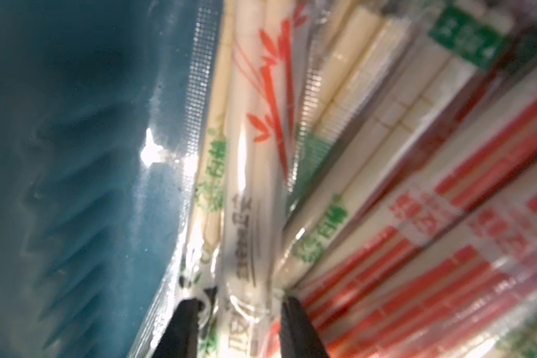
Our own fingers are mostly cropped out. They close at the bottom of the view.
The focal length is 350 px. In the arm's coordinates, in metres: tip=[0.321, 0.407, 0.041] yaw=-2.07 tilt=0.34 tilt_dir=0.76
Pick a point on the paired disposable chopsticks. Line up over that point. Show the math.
Paired disposable chopsticks: at (258, 132)
Spot straight below the gripper: (230, 333)
Offset right in the picture ~ 0.006 m
Offset up in the picture ~ 0.056 m
Picture right, in the arm's axes = (cos(yaw), sin(yaw)) = (cos(-2.07), sin(-2.07)) = (-0.479, -0.878)
Picture up, in the arm's axes = (-sin(yaw), cos(yaw)) = (0.878, -0.479)
Move = offset right * picture right + offset up * picture up = 0.006 * (-0.479, -0.878) + 0.056 * (0.878, -0.479) = (0.046, -0.032) m
New position = tip + move = (0.321, 0.407) + (0.046, -0.032) = (0.367, 0.375) m
Length of the move = sqrt(0.046**2 + (-0.032)**2) = 0.056 m
Already lined up (within 0.02 m)? 0.056 >= 0.02, so no
